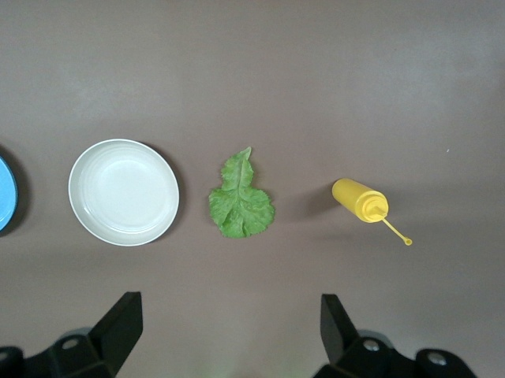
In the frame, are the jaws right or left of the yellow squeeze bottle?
Left
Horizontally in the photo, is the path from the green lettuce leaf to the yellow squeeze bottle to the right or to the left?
Right
